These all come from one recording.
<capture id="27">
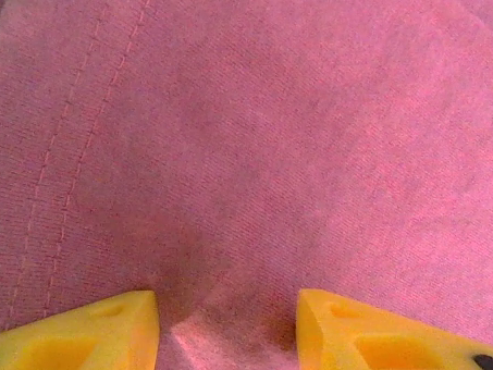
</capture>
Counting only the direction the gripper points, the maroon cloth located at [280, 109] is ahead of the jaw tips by 2.1 centimetres.
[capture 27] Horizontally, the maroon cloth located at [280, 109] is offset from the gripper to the right.
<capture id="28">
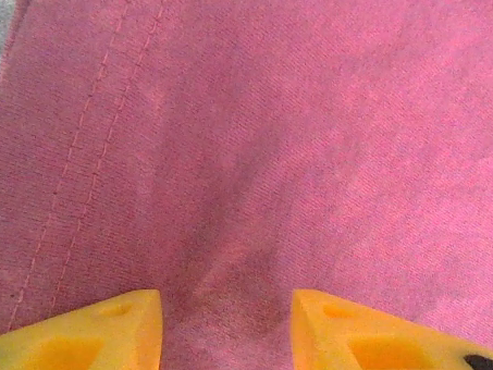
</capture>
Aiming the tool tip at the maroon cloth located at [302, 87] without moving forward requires 1.7 centimetres right and 4.3 centimetres up.
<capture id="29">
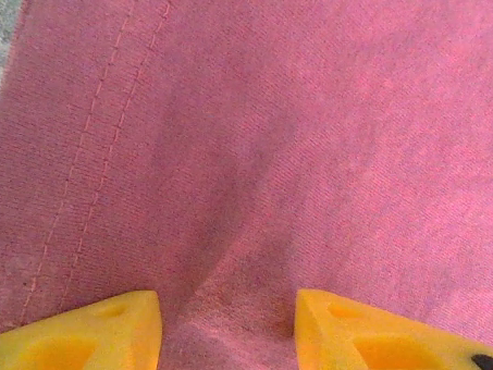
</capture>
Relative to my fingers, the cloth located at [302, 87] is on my right.
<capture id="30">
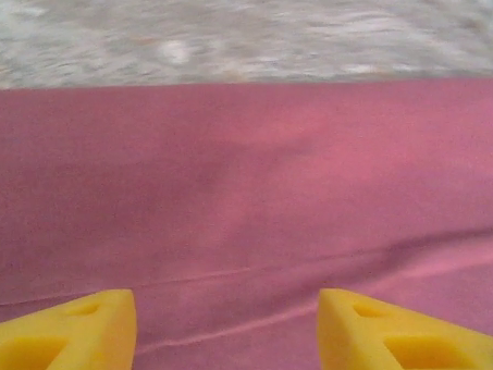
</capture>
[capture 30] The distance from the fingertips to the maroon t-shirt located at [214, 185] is 7.3 centimetres.
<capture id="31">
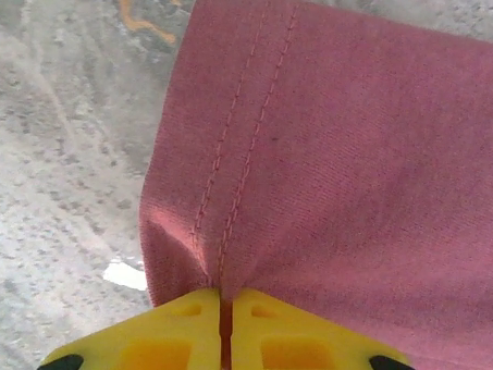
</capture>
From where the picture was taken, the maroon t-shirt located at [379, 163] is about 10.1 centimetres away.
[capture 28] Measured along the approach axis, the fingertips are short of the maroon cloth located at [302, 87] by 2.7 centimetres.
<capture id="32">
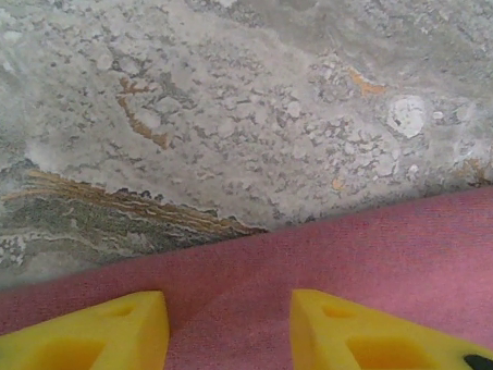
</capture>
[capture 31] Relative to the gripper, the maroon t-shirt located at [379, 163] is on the right.
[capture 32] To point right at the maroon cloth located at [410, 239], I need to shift 4.4 centimetres right and 0.9 centimetres up.
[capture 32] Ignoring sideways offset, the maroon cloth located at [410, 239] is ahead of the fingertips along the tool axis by 1.4 centimetres.
